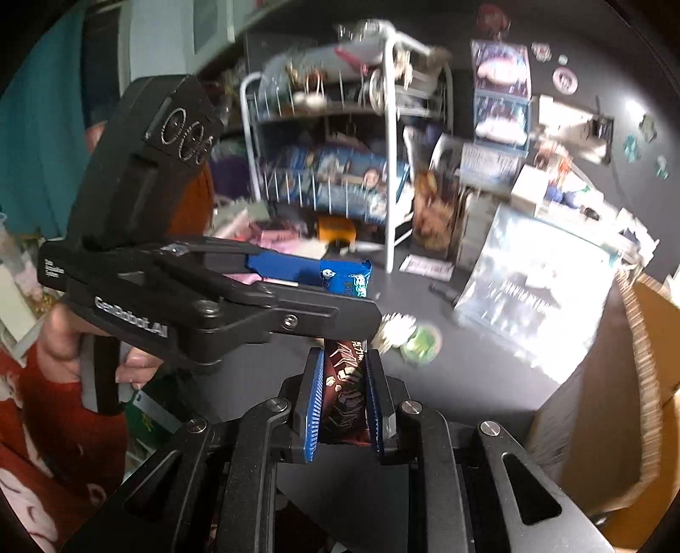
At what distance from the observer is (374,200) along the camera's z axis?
401 millimetres

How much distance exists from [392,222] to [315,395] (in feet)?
1.061

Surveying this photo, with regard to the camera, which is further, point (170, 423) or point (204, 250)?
point (170, 423)

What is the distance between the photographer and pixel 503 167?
0.299 meters

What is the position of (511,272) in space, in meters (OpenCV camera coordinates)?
(0.226, -0.024, 0.291)

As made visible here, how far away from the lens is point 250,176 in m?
0.533

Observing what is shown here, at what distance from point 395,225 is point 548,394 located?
335mm

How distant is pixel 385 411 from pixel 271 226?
17.65 inches

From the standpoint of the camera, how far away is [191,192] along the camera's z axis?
32.3 cm

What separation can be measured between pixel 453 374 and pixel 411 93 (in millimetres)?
424

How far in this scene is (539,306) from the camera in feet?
0.870

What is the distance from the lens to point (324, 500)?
0.169 meters

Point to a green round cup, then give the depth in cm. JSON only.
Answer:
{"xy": [419, 345], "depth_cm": 27.3}

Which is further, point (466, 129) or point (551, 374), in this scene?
point (466, 129)

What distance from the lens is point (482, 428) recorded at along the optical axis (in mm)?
66

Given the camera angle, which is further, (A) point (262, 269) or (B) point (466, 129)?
(B) point (466, 129)

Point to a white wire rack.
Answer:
[340,141]

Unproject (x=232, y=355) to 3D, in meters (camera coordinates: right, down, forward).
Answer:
(-0.135, 0.082, 0.304)

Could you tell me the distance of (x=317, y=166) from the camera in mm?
459
